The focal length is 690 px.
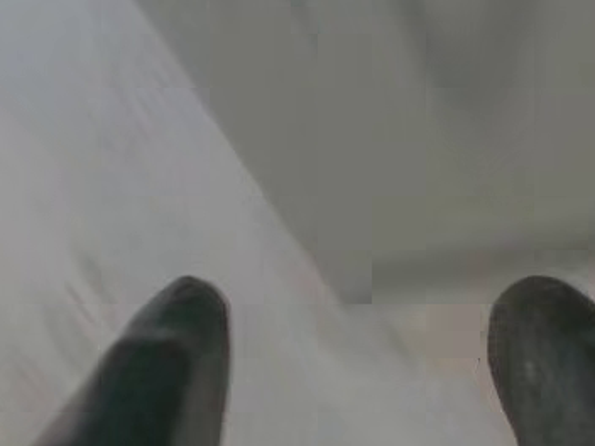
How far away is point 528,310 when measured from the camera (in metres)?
0.091

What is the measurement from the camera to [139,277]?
0.226m

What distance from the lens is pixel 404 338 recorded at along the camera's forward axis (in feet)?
0.466

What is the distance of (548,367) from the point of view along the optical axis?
8.3 cm

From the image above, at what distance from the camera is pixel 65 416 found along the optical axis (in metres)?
0.068

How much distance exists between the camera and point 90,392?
0.070 m

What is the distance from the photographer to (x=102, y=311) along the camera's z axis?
0.275m
